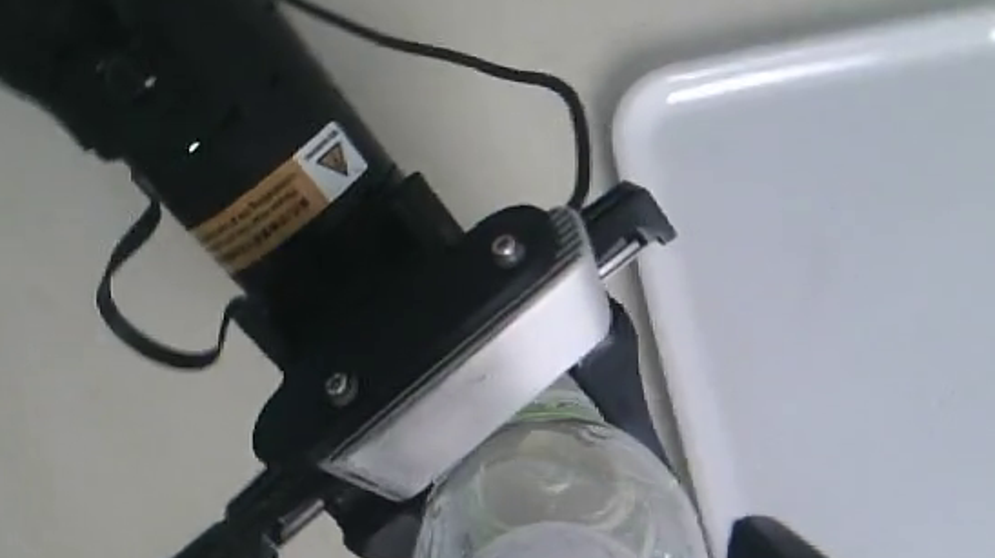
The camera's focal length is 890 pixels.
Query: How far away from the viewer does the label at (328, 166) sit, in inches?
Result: The label at (328, 166) sits about 9 in away.
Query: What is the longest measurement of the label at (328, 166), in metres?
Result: It's 0.05 m long.
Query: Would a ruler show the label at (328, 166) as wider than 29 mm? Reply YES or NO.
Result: NO.
